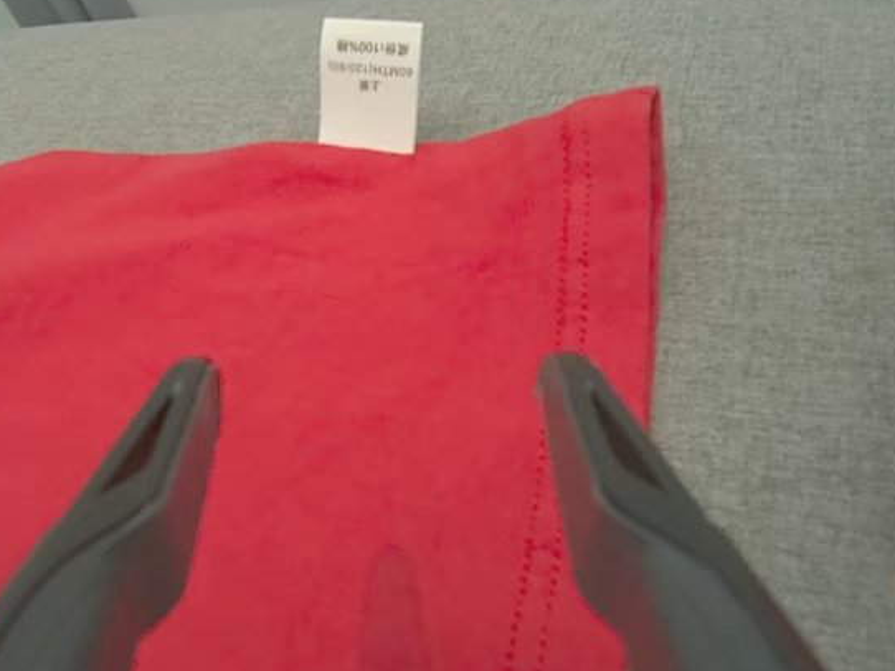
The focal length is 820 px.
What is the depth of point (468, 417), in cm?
15.0
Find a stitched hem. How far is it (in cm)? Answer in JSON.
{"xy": [610, 265], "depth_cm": 15.7}
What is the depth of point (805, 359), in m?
0.141
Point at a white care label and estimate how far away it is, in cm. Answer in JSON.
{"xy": [370, 85], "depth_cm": 19.3}
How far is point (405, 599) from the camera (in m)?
0.135
